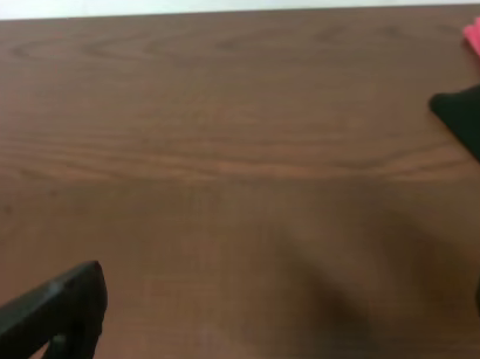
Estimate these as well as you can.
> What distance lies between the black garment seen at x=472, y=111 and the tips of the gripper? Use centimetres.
Around 34.6cm, I'd say.
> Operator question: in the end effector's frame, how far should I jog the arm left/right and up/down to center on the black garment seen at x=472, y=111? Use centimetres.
Move the gripper 18.2cm to the right and 4.9cm down.
